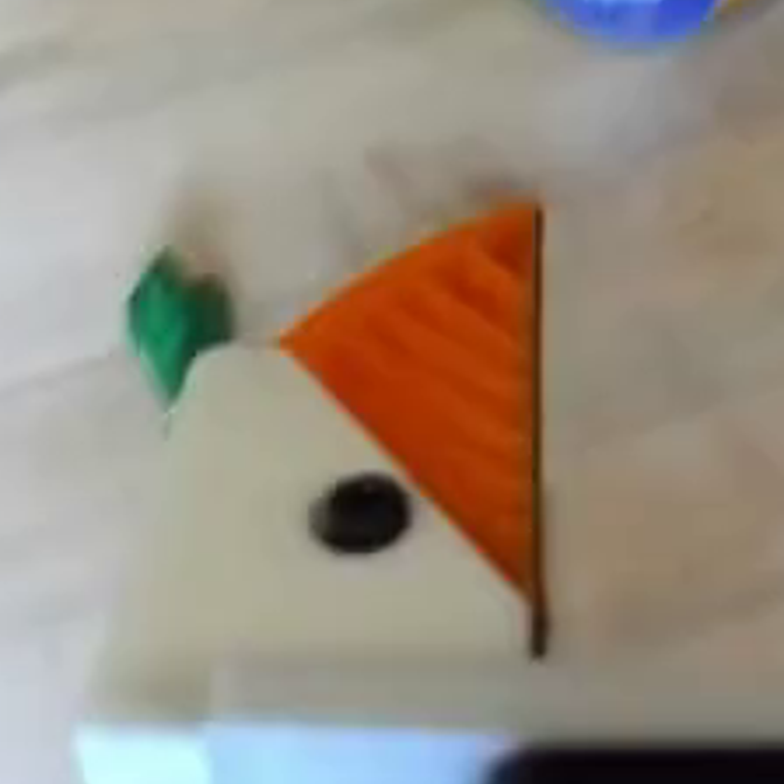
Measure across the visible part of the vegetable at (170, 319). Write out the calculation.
Physical span ~ 3.7 cm
Edges: (139, 355), (212, 274)
Apparent span = sqrt((212 - 139)**2 + (355 - 274)**2) = 109 px
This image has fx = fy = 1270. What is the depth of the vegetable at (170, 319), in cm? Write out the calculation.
Distance from the camera = focal length * physical span / apparent span = 1270 * 3.7 / 109 = 43.1 cm
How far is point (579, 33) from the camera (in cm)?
50.1
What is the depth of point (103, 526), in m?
0.42
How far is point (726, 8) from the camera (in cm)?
47.4
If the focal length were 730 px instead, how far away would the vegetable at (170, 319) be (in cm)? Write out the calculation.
Distance from the camera = focal length * physical span / apparent span = 730 * 3.7 / 109 = 24.8 cm
